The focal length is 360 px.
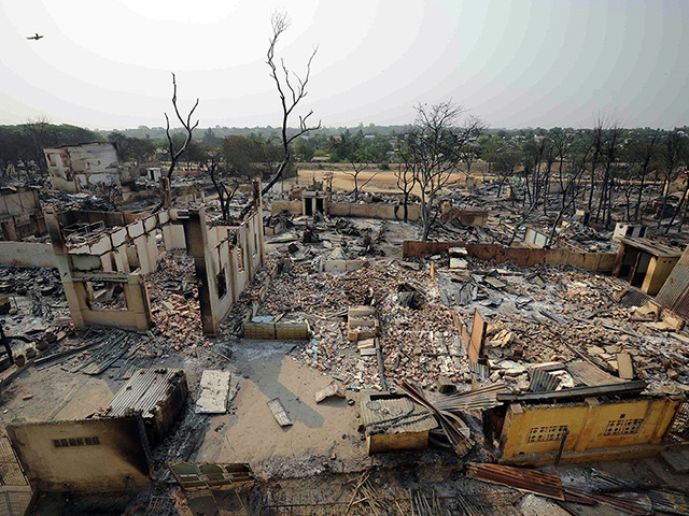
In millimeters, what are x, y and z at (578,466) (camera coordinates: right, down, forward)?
(4796, 4274, 7486)

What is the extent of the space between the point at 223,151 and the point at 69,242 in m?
34.9

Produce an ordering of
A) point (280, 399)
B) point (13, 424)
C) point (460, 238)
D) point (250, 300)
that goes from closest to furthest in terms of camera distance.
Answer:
point (13, 424) → point (280, 399) → point (250, 300) → point (460, 238)

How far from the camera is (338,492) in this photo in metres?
6.77

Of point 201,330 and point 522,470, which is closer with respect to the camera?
point 522,470

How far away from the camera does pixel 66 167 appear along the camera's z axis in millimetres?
36907

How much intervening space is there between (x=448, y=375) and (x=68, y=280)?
459 inches

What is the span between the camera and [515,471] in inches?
278

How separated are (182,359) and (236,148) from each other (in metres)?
41.3

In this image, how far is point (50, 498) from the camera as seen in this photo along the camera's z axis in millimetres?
6656

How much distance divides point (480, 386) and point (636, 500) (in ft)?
10.3

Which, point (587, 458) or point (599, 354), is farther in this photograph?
point (599, 354)

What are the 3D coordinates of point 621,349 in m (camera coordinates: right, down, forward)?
(8.05, 2.68, 10.64)

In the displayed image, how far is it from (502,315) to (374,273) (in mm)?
5504

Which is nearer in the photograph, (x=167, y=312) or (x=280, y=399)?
(x=280, y=399)

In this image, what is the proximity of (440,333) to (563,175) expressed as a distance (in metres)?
51.7

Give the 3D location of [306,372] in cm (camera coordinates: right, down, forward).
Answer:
(-110, 326, 1018)

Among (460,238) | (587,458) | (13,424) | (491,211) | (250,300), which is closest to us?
(13,424)

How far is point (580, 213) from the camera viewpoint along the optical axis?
2869 centimetres

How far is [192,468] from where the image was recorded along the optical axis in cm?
641

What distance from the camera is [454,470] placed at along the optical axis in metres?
7.15

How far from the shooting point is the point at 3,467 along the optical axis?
720 centimetres

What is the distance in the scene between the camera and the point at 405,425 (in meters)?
7.28
